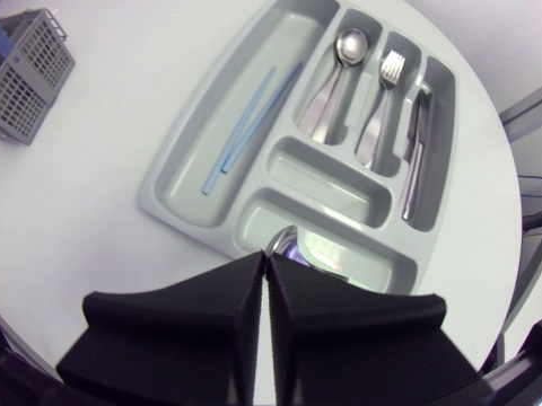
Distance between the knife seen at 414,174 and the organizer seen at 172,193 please 28.0 centimeters
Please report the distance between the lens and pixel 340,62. 29.4 centimeters
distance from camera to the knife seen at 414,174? 28.1 centimeters
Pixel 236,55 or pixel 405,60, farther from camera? pixel 405,60
